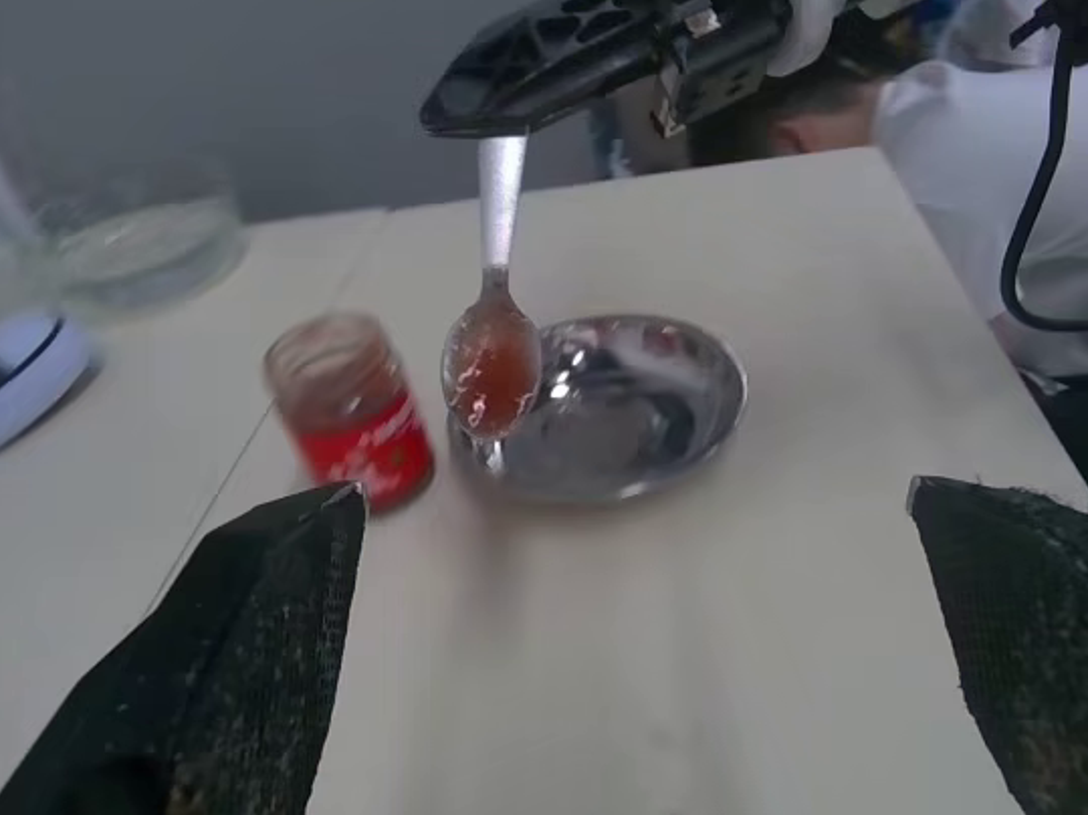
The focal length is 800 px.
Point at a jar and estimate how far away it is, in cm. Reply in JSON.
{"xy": [334, 374], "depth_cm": 32.2}
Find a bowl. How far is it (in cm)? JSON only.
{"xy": [642, 394], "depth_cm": 39.1}
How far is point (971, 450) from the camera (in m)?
0.332
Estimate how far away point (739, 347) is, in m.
0.419
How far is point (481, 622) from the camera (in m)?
0.309
